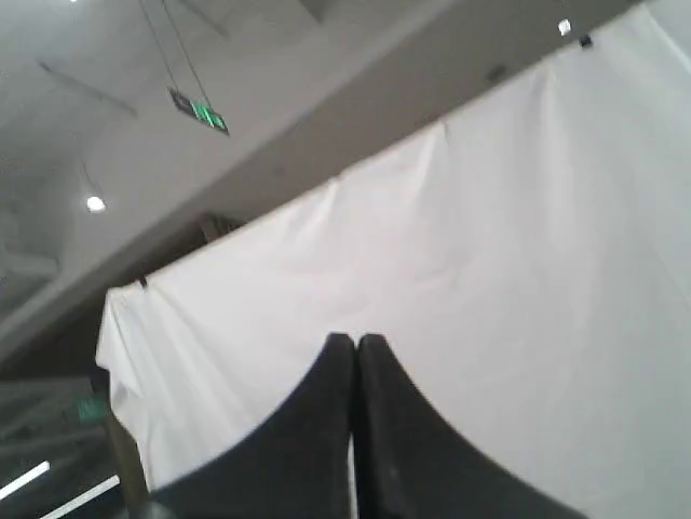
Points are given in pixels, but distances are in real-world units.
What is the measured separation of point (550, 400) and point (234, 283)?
0.626 metres

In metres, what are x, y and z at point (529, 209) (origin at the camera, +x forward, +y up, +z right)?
(0.966, 0.052, 0.335)

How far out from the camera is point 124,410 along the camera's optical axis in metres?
1.082

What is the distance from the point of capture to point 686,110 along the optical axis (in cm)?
86.5

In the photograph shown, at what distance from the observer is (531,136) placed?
975 millimetres

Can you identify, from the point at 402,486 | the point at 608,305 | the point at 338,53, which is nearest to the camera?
the point at 402,486

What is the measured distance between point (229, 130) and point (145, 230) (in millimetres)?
745

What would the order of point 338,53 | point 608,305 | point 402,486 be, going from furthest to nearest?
point 338,53, point 608,305, point 402,486

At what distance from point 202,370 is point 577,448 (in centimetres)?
70.5

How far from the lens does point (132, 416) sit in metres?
1.078

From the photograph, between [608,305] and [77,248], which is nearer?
[608,305]

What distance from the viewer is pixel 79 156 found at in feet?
10.382

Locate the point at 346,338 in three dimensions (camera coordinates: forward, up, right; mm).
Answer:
(113, -21, 0)

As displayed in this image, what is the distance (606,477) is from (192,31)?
285.1 centimetres

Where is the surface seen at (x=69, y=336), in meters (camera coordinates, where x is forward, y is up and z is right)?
(3.144, -0.579, -1.608)

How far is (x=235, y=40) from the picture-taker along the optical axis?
2922 millimetres

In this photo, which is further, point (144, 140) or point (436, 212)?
point (144, 140)

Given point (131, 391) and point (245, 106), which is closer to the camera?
point (131, 391)

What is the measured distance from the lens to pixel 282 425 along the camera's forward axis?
7.7cm

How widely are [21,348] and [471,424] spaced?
311.8 centimetres

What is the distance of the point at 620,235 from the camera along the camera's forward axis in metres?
0.923

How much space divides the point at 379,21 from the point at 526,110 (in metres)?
1.913

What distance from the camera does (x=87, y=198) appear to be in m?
3.128
